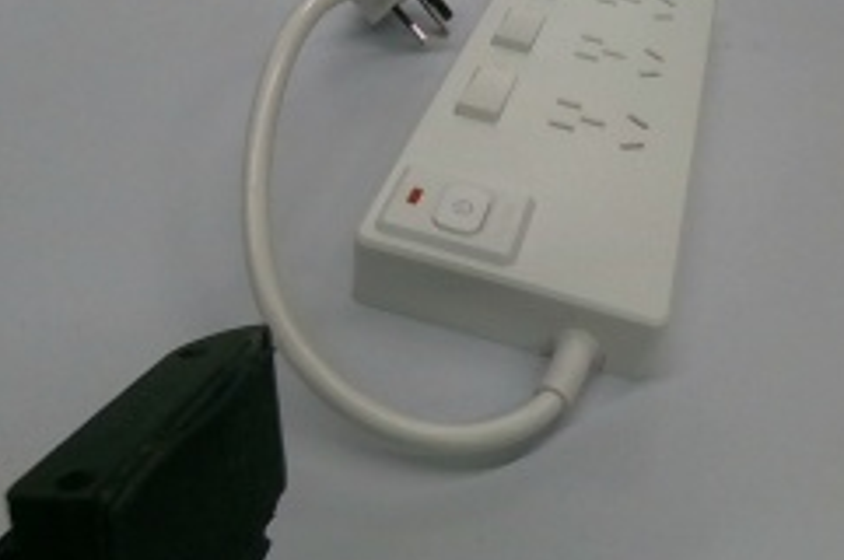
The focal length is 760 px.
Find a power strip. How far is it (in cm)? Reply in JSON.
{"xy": [516, 239], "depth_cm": 20.4}
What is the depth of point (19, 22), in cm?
27.9
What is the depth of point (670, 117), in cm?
25.4
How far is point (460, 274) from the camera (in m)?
0.199
